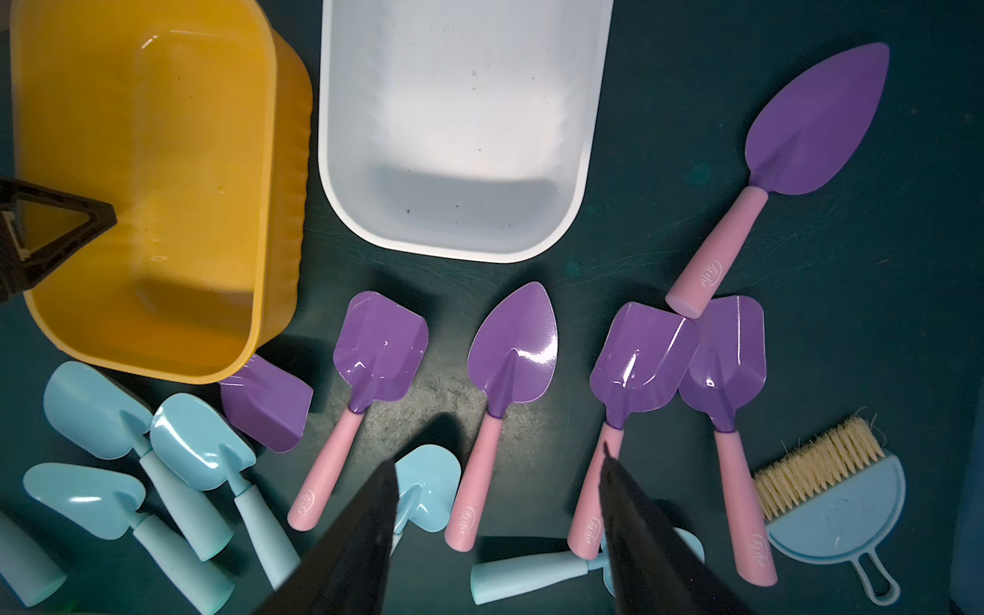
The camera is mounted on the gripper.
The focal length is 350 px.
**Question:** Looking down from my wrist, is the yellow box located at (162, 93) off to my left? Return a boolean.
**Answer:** true

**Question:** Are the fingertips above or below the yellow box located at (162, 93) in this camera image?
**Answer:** below

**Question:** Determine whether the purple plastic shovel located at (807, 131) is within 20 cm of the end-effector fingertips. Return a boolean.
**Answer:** false

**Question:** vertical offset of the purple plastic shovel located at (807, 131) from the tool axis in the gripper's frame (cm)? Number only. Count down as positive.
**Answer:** -7.3

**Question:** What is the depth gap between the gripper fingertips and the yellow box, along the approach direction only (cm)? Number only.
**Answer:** 23.8

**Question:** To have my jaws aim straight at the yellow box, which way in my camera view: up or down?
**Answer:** up

